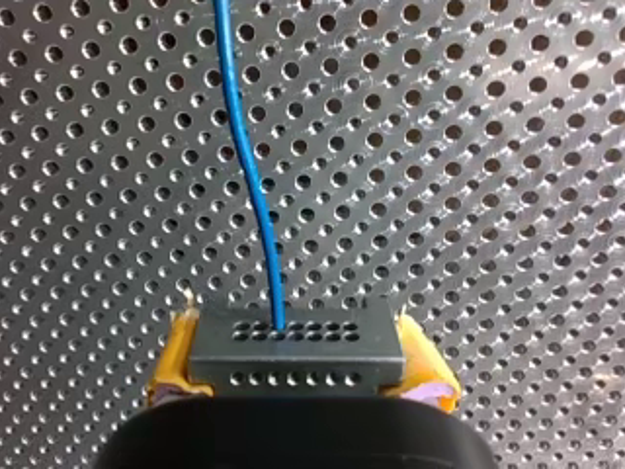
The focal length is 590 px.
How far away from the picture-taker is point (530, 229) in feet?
1.100

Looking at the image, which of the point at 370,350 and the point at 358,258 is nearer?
the point at 370,350

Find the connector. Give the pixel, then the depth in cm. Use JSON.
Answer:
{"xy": [295, 339], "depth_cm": 11.6}

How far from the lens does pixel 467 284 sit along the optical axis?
0.350m

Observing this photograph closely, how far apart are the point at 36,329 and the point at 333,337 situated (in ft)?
1.042

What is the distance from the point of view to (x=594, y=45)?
0.290 m

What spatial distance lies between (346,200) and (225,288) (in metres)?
0.093

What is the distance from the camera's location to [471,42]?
0.291 metres

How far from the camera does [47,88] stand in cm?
30.7

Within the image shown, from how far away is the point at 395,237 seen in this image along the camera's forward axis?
33.6 centimetres

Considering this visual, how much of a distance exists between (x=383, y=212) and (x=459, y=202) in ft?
0.136

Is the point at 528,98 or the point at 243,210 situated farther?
the point at 243,210

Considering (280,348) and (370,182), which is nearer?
(280,348)

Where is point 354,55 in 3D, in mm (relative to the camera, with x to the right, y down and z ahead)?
(21, -88, 295)

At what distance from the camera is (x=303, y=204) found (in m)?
0.330

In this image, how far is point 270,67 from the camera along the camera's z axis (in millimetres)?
299

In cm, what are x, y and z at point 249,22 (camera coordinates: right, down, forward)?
(-3.1, -10.4, 29.0)

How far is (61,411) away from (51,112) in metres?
0.211
